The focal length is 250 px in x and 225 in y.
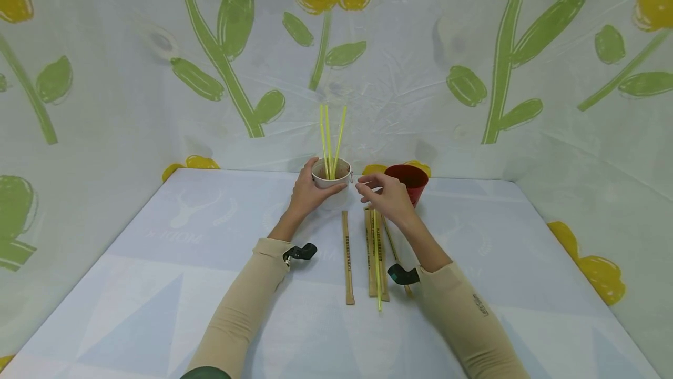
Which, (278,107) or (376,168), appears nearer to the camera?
(278,107)

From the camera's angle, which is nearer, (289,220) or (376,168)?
(289,220)

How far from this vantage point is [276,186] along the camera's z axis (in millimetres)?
678

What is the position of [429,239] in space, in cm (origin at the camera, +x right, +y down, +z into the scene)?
(14.9, 9.1, 40.3)

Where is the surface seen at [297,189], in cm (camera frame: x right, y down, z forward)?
(-8.9, 0.3, 54.2)

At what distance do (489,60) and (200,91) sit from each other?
0.647m

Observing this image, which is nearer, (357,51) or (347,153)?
(357,51)

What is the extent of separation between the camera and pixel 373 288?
469 millimetres

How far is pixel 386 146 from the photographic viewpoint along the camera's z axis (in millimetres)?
671

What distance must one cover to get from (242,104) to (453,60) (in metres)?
0.492

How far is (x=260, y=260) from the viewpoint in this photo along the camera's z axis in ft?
1.391

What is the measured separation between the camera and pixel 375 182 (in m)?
0.501

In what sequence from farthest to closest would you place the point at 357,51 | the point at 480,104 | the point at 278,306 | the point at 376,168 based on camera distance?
the point at 376,168 → the point at 480,104 → the point at 357,51 → the point at 278,306

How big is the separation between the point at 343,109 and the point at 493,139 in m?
0.407

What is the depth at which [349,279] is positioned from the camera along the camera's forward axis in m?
0.484

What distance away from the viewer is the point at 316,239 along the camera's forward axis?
56.2 cm

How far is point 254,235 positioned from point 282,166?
0.248m

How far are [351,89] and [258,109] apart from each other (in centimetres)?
23.4

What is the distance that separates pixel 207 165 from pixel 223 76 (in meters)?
0.292

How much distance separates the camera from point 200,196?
648 millimetres

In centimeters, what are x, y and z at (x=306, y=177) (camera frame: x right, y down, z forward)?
(-7.2, -2.8, 54.6)

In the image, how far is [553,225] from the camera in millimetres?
576

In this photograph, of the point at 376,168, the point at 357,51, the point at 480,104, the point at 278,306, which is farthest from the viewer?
the point at 376,168
